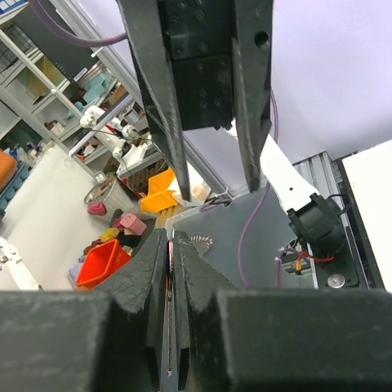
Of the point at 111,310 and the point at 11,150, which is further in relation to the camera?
the point at 11,150

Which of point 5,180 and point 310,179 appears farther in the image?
point 5,180

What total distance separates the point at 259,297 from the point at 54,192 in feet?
9.72

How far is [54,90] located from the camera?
102.67 inches

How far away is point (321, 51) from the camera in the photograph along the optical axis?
683mm

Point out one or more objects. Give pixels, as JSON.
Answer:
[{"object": "red bin", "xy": [106, 261]}]

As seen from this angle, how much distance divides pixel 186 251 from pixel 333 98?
2.486 feet

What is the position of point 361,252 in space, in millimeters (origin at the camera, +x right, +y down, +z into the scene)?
(316, 107, 632)

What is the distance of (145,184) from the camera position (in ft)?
5.60

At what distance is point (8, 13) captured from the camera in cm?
235.8

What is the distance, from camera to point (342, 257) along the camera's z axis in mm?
630

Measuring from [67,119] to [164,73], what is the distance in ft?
10.28

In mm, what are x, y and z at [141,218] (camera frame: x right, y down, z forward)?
(-501, 206, 2930)

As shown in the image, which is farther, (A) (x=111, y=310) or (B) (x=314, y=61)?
(B) (x=314, y=61)

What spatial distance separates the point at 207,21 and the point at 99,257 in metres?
2.23

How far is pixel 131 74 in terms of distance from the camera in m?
0.73

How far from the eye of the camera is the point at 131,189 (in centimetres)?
181.5

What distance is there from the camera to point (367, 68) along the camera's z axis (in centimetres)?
70.0
